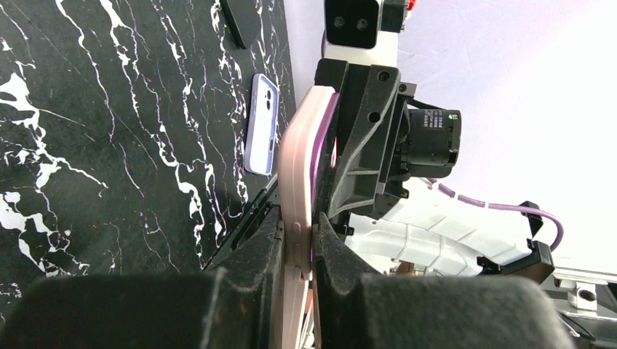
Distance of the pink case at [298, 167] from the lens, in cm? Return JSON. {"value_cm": 11.0}
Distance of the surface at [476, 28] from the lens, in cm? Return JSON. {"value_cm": 54.0}
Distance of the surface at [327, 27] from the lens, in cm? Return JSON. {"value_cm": 24.2}
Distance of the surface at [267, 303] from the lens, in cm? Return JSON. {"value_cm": 6.8}
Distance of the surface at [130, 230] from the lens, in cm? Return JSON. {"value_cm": 27.3}
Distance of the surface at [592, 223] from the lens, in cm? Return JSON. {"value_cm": 66.9}
